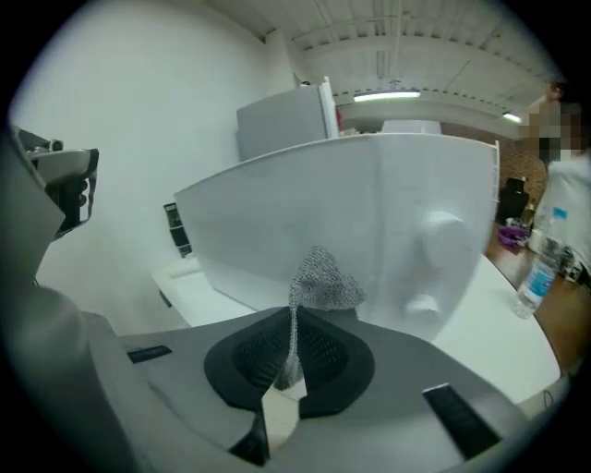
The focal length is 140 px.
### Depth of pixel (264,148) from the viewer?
78.4 cm

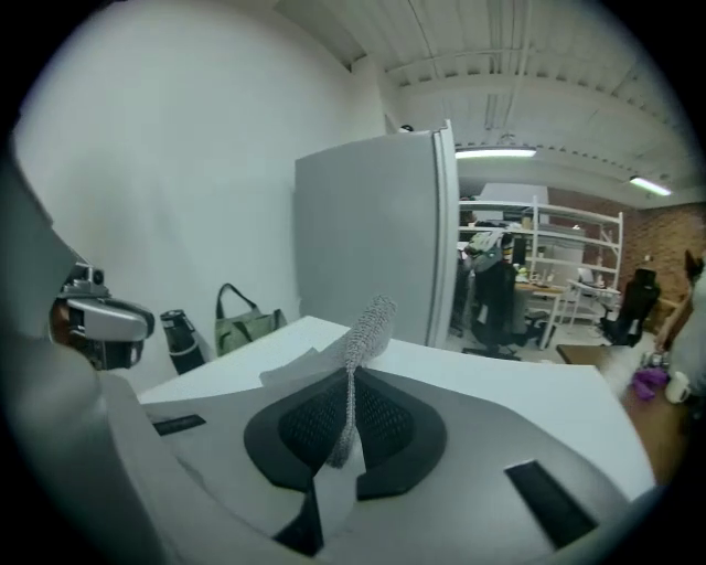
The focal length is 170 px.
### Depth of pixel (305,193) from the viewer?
64.6 cm

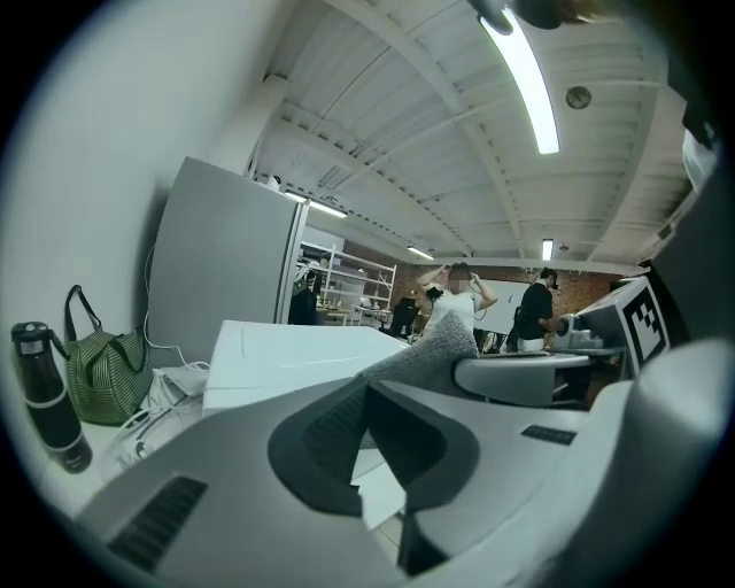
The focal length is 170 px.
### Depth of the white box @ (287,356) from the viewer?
28.7 cm

